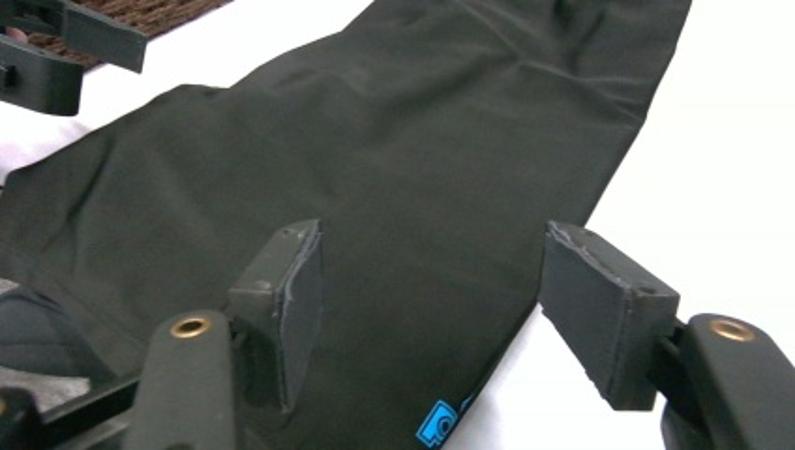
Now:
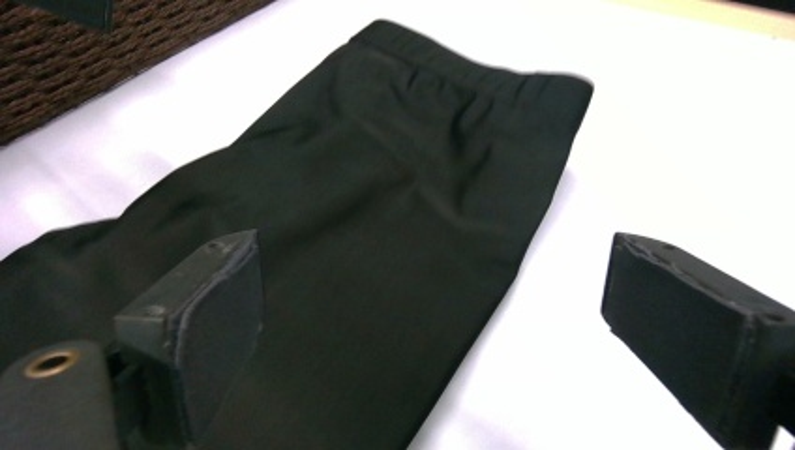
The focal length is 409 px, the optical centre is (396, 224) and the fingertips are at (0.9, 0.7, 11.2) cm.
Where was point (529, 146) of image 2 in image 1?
[647, 4]
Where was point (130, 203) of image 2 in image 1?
[251, 71]
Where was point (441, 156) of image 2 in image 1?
[548, 30]
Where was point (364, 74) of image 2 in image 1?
out of view
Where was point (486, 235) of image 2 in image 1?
[606, 90]
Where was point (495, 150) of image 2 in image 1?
[609, 14]
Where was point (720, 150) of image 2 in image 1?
out of view
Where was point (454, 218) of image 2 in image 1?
[569, 79]
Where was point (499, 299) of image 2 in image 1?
[630, 141]
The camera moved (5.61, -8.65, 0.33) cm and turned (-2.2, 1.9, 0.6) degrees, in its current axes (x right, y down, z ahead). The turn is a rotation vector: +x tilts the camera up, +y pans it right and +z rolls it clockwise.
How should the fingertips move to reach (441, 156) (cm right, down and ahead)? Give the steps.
Match in image 1: (548, 30)
Lens distortion: small
With the camera's turn undone = (548, 30) rotated by (2.2, -1.9, -0.6) degrees = (533, 11)
Disparity in y = 11 - 156 = -145 px
Pixels from centre = 11 - 224 = -213 px
Depth = (focal length * move down - pixels from centre * move ahead) / disparity = (409 * (-8.65) - (-213) * 0.33) / (-145) = (-3537.85 - (-70.29)) / (-145) = -3467.56 / (-145) = 23.9 cm
Right of the camera = (x - centre x) * depth / focal length = (441 - 396) * 23.9 / 409 = 2.6 cm
Down from the camera = (y - centre y) * depth / focal length = (156 - 224) * 23.9 / 409 = -4.0 cm
From the fingertips = (right, down, depth) - fingertips = (2.6, -4.0, 23.9) - (0.9, 0.7, 11.2) = (1.7, -4.7, 12.7) cm
Is that point where the fingertips would close? no
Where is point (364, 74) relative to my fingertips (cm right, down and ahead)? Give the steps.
Match in image 1: out of view, so can't triangulate
Depth ~ 26.8 cm
Right of the camera = (x - centre x) * depth / focal length = (364 - 396) * 26.8 / 409 = -2.1 cm
Down from the camera = (y - centre y) * depth / focal length = (74 - 224) * 26.8 / 409 = -9.8 cm
From the fingertips = (right, down, depth) - fingertips = (-2.1, -9.8, 26.8) - (0.9, 0.7, 11.2) = (-3.0, -10.5, 15.6) cm
Is that point where the fingertips would close? no
